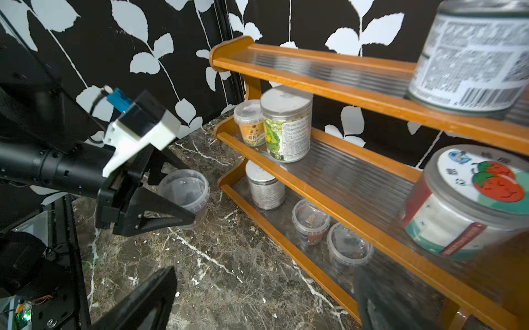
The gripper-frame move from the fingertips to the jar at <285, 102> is 0.034 metres to the right, 0.047 metres up and 0.237 metres forward.
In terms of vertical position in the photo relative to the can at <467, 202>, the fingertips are further down.
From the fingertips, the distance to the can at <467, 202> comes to 0.188 metres.
